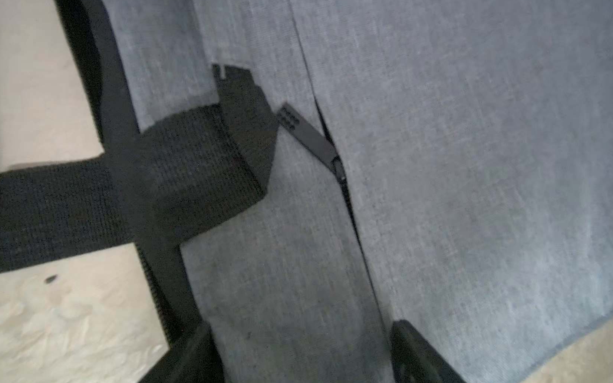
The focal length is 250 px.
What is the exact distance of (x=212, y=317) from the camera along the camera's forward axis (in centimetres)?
9.4

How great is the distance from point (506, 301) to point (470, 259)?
0.098ft

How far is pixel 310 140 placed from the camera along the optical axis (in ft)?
0.317

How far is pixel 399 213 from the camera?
0.347 ft

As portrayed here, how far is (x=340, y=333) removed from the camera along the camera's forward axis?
0.340 feet

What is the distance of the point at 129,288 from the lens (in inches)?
4.11

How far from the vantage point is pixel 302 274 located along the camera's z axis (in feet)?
0.331

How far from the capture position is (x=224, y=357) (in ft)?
0.303

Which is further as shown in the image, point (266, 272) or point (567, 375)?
point (567, 375)

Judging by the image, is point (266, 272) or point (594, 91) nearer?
point (266, 272)

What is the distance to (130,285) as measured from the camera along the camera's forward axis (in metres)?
0.104

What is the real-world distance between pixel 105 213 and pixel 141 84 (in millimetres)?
53

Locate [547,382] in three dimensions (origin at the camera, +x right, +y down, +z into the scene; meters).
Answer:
(0.137, 0.102, 0.142)

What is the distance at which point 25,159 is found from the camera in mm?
99

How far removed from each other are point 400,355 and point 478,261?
5.4 cm

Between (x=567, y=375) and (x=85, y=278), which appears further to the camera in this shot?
(x=567, y=375)

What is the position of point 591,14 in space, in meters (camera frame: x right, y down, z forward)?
(0.153, -0.089, 0.139)

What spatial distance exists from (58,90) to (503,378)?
0.239 metres

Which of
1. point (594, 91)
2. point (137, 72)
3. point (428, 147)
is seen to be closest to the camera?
point (137, 72)

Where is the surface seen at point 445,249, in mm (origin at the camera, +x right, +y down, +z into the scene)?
(61, 24, 109)

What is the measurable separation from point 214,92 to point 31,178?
0.082 m

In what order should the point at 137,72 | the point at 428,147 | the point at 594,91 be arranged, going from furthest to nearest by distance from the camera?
the point at 594,91 → the point at 428,147 → the point at 137,72

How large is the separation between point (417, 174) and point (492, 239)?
0.046 m
